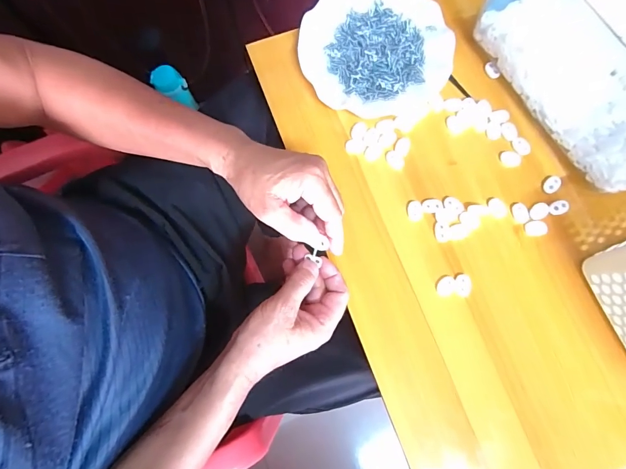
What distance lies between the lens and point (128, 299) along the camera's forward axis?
1.011ft

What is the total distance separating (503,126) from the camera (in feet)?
1.398

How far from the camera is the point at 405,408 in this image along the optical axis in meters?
0.371

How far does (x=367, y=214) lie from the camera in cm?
41.3

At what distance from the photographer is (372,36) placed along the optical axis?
0.444 metres

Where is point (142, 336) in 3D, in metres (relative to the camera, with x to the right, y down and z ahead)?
(-0.153, 0.092, 0.316)

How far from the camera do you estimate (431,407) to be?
37.2 centimetres

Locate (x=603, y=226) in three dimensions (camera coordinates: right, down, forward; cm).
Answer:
(33.4, -0.9, 40.5)

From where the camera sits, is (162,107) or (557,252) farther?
(557,252)

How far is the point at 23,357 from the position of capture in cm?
21.7

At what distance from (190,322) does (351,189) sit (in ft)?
0.780

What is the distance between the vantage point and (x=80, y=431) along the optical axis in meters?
0.264

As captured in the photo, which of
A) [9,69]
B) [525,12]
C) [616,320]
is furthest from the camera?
[525,12]

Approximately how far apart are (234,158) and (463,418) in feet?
1.156

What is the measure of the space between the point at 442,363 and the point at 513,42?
0.368 meters

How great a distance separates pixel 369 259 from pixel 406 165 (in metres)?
0.121

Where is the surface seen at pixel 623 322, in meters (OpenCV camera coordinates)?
(0.312, 0.089, 0.354)

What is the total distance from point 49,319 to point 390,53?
440 mm

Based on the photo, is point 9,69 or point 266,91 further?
point 266,91

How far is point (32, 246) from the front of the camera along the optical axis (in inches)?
9.62

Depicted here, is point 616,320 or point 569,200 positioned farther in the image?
point 569,200

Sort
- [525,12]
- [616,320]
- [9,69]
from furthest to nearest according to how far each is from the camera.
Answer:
[525,12]
[616,320]
[9,69]

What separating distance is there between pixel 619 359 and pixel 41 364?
52.6 centimetres
